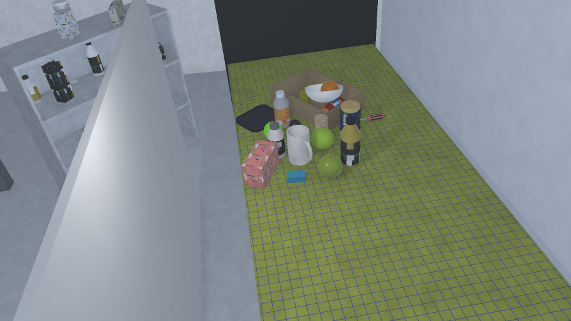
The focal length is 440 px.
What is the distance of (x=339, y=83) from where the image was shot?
1.659 meters

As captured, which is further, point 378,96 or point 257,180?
point 378,96

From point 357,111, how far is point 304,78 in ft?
1.311

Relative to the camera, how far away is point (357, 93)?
1.610 meters

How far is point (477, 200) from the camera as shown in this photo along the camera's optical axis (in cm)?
121.6

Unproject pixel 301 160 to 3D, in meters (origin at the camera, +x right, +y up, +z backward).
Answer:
(0.049, 0.001, -1.384)

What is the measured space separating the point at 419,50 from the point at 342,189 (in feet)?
2.366

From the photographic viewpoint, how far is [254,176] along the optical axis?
1.301 meters

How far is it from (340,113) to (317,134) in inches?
5.04

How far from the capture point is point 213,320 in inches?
75.74

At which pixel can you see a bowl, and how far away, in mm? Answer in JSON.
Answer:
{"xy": [323, 94], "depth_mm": 1544}

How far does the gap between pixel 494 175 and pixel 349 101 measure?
1.655 feet

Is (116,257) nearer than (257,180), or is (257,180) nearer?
(116,257)

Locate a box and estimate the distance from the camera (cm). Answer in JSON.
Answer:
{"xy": [260, 164], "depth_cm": 129.0}

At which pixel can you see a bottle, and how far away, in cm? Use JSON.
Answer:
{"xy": [281, 109], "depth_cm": 152.5}

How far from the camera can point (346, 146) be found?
1313 millimetres

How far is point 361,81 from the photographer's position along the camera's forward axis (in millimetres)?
1802

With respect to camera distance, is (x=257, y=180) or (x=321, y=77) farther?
(x=321, y=77)

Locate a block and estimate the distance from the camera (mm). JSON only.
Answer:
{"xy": [296, 176], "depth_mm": 1322}

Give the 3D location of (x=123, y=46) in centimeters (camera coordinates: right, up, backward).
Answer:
(-48.2, 33.8, -130.8)

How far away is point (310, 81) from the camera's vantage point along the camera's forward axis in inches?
70.34
